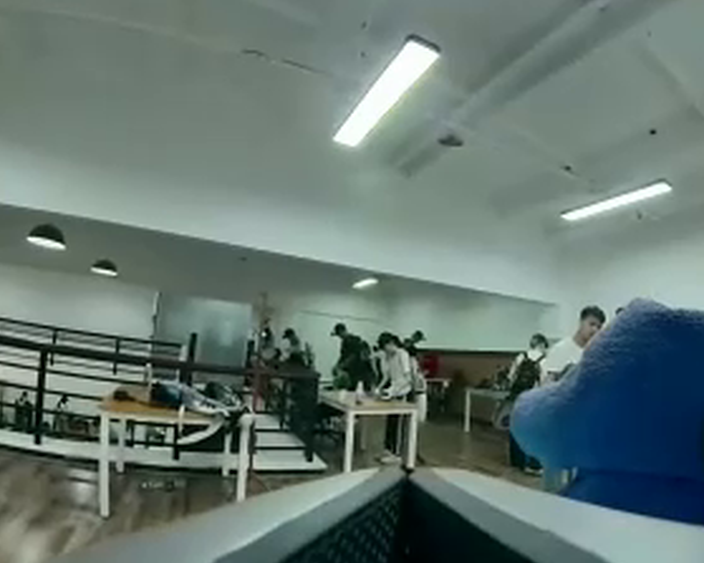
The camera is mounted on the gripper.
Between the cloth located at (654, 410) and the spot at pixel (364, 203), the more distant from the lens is the spot at pixel (364, 203).
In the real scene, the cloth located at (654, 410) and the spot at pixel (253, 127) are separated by 4.22 m, point to point.
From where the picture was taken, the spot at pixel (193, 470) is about 3.15 m away.
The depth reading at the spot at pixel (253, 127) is 3.82 m.
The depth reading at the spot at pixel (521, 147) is 3.65 m.
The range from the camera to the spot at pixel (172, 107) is 3.50 m.
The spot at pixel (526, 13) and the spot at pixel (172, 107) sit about 3.28 m from each other.
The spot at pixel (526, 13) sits 2.20 m from the camera.
